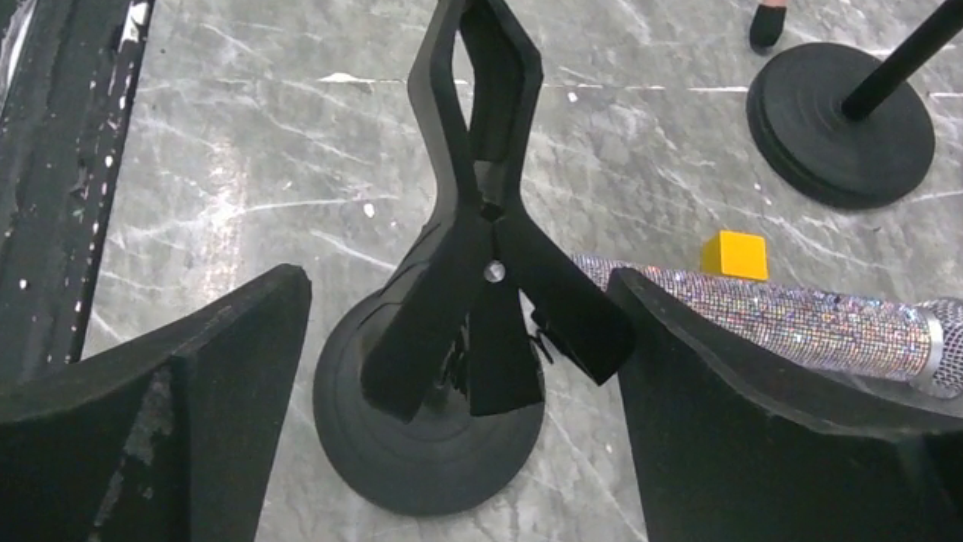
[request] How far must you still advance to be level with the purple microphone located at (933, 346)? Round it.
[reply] ~0.07 metres
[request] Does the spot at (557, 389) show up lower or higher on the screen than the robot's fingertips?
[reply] lower
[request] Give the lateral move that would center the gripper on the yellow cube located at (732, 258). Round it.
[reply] 0.14 metres to the right
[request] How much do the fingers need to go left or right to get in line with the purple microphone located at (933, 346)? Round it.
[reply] 0.22 metres to the right
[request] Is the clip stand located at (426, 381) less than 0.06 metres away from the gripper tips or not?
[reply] yes
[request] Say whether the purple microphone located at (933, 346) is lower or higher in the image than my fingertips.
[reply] lower
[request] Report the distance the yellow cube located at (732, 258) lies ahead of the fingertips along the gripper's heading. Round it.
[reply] ~0.12 metres
